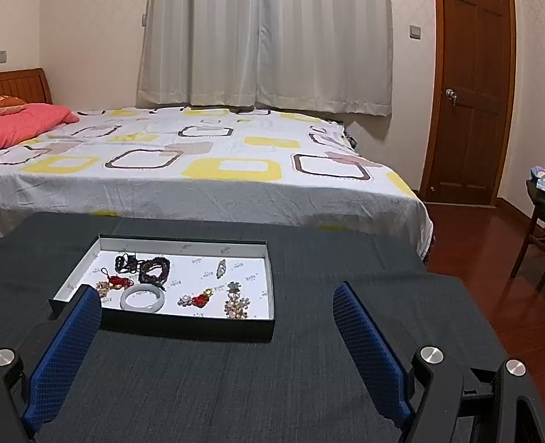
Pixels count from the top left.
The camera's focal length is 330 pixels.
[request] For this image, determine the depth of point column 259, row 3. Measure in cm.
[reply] Around 174.5 centimetres
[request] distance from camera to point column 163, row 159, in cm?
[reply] Around 96.3 centimetres
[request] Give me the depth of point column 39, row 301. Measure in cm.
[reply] Around 42.7 centimetres
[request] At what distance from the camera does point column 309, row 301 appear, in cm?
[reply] Around 51.4 centimetres
